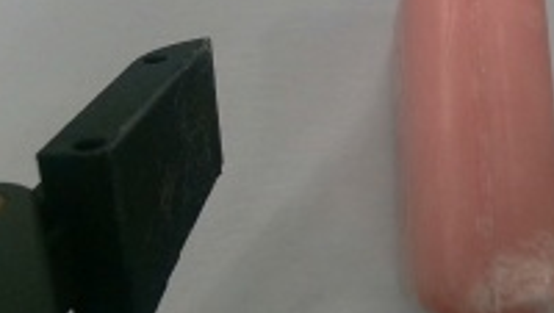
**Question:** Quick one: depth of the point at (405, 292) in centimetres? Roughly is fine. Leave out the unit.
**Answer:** 16

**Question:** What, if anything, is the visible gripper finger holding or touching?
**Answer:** The visible gripper finger does not appear to be holding or touching any object.

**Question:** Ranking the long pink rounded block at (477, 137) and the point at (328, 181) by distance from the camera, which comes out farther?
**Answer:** point at (328, 181)

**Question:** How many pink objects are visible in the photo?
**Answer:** One

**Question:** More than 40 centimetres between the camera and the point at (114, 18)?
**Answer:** No.

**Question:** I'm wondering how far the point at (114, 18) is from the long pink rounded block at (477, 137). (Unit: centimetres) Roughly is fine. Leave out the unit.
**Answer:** 12

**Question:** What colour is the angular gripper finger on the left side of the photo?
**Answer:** The gripper finger is very dark, nearly black.

